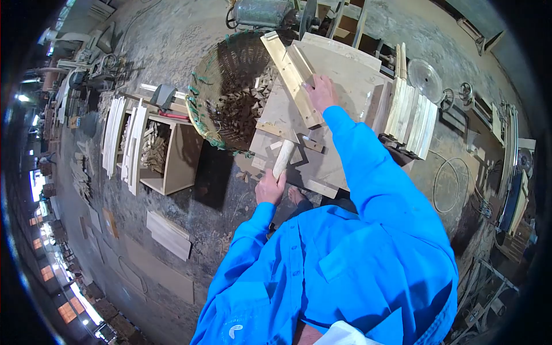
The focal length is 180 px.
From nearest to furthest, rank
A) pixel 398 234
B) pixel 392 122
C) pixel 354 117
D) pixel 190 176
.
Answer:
pixel 398 234 < pixel 392 122 < pixel 354 117 < pixel 190 176

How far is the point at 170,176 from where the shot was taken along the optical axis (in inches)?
43.74

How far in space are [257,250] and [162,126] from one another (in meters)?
1.579

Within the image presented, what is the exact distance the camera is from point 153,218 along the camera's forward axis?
5.874 ft

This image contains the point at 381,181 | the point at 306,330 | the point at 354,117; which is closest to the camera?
the point at 306,330

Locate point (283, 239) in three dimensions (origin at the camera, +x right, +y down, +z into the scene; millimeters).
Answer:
(15, 156, 402)

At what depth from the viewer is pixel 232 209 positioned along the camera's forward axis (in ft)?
5.266

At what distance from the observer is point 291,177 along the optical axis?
654 mm

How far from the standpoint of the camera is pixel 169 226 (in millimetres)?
1756

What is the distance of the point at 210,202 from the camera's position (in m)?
1.612

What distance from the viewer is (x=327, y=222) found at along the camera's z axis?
0.372 metres

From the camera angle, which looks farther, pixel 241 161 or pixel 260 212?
pixel 241 161

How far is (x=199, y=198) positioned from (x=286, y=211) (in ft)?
2.839

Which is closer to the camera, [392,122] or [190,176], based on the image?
[392,122]

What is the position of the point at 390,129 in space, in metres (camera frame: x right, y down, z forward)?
(0.371, -0.143, 0.479)

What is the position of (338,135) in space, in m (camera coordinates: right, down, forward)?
(0.165, -0.102, 0.447)

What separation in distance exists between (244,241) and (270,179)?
0.228m

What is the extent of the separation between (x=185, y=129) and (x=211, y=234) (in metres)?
1.089

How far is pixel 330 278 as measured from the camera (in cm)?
21.5

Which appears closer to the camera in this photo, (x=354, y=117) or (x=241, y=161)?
(x=354, y=117)

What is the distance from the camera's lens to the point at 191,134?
1.260 meters

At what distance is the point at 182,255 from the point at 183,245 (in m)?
0.170

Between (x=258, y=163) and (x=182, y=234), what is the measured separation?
164.8cm
